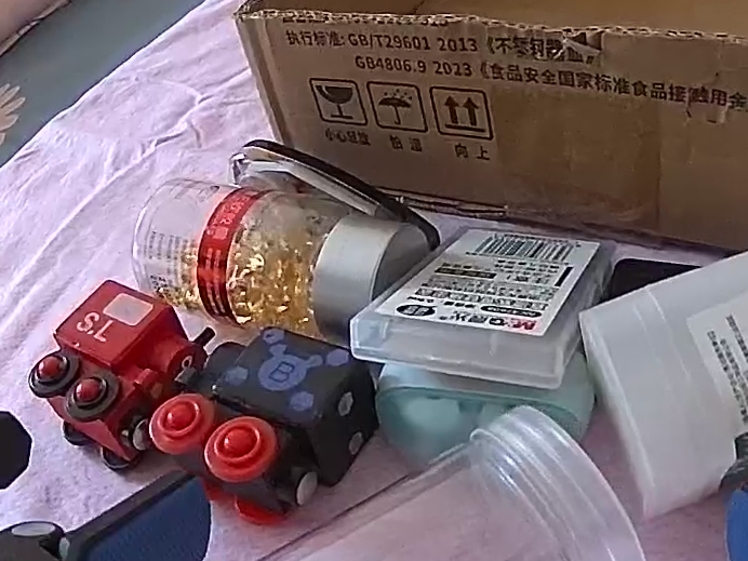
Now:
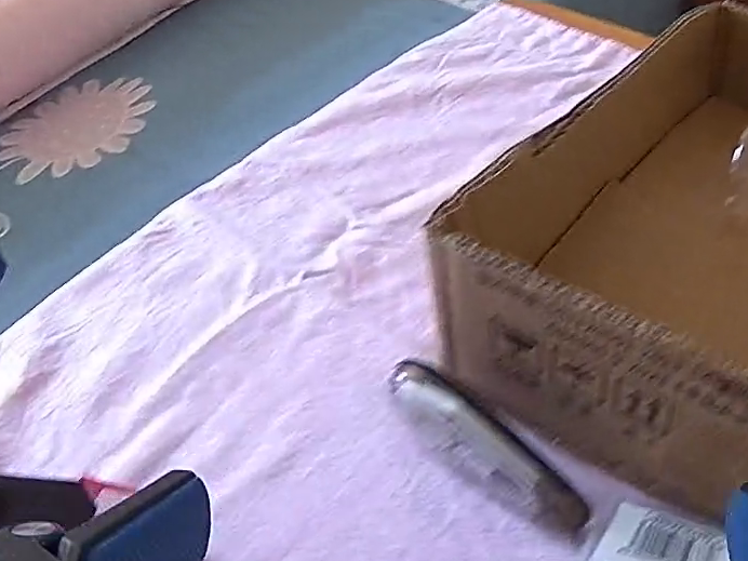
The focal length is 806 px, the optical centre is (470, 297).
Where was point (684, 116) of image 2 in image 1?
out of view
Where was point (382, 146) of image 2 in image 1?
[221, 41]
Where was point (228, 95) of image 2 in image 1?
[90, 75]
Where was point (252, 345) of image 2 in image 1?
[116, 206]
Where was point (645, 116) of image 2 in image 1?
out of view
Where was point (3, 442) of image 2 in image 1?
out of view
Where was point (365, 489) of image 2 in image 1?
hidden
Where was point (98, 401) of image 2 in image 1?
out of view
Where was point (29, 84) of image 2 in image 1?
out of view
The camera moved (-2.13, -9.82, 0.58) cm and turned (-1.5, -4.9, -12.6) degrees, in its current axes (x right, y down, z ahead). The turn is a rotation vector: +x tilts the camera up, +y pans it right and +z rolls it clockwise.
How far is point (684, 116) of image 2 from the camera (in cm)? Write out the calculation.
Match in image 1: out of view, so can't triangulate
Depth ≈ 41.4 cm
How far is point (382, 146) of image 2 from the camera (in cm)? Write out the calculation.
Match in image 1: (221, 41)
Lens distortion: too large to triangulate
Depth ≈ 42.3 cm
